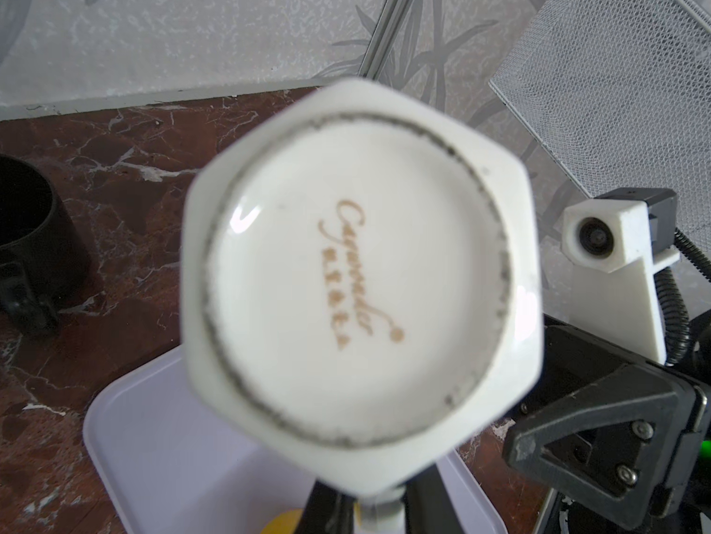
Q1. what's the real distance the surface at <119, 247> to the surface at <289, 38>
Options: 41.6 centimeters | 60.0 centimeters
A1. 41.6 centimeters

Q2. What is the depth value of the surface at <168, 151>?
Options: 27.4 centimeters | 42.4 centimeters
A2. 42.4 centimeters

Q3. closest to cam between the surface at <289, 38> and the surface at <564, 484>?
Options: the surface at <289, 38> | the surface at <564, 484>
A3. the surface at <564, 484>

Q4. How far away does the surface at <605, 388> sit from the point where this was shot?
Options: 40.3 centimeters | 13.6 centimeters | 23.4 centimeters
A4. 13.6 centimeters

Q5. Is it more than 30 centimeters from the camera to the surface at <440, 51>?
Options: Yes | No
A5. Yes

